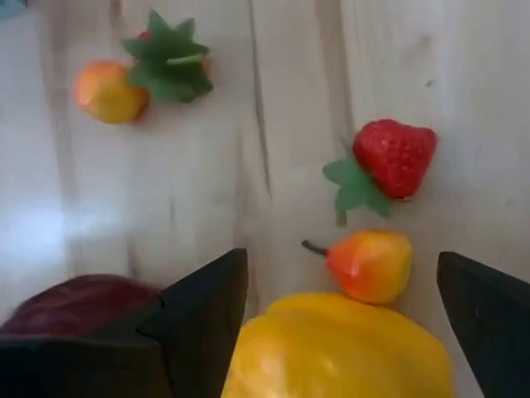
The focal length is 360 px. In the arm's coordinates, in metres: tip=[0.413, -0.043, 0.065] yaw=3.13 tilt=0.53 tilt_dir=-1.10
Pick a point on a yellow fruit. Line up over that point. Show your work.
Yellow fruit: at (336, 348)
Going straight down, the gripper lands at: (355, 261)
Error right in the image ~ -0.002 m
Error up in the image ~ -0.024 m
Image right, in the arm's axes = (cos(yaw), sin(yaw)) = (cos(3.13), sin(3.13)) = (-1.000, 0.012)
Image up, in the arm's axes = (-sin(yaw), cos(yaw)) = (-0.012, -1.000)
Move = error right * image right + error up * image up = -0.002 * (-1.000, 0.012) + (-0.024) * (-0.012, -1.000) = (0.002, 0.024) m
Goal = tip + move = (0.413, -0.043) + (0.002, 0.024) = (0.415, -0.019) m
Length of the move = sqrt(0.002**2 + 0.024**2) = 0.024 m
Lined up before the move (within 0.02 m)? 0.024 >= 0.02, so no
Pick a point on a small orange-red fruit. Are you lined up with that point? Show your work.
Small orange-red fruit: at (371, 265)
Going straight down, the gripper lands at: (355, 261)
Error right in the image ~ 0.005 m
Error up in the image ~ -0.002 m
Image right, in the arm's axes = (cos(yaw), sin(yaw)) = (cos(3.13), sin(3.13)) = (-1.000, 0.012)
Image up, in the arm's axes = (-sin(yaw), cos(yaw)) = (-0.012, -1.000)
Move = error right * image right + error up * image up = 0.005 * (-1.000, 0.012) + (-0.002) * (-0.012, -1.000) = (-0.005, 0.002) m
Goal = tip + move = (0.413, -0.043) + (-0.005, 0.002) = (0.408, -0.041) m
Length of the move = sqrt((-0.005)**2 + 0.002**2) = 0.005 m
Lined up (within 0.02 m)? 0.005 < 0.02, so yes
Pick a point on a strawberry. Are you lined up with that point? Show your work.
Strawberry: at (395, 157)
Going straight down, the gripper lands at: (355, 261)
Error right in the image ~ 0.016 m
Error up in the image ~ 0.037 m
Image right, in the arm's axes = (cos(yaw), sin(yaw)) = (cos(3.13), sin(3.13)) = (-1.000, 0.012)
Image up, in the arm's axes = (-sin(yaw), cos(yaw)) = (-0.012, -1.000)
Move = error right * image right + error up * image up = 0.016 * (-1.000, 0.012) + 0.037 * (-0.012, -1.000) = (-0.016, -0.037) m
Goal = tip + move = (0.413, -0.043) + (-0.016, -0.037) = (0.397, -0.080) m
Length of the move = sqrt((-0.016)**2 + (-0.037)**2) = 0.040 m
Lined up (within 0.02 m)? 0.040 >= 0.02, so no
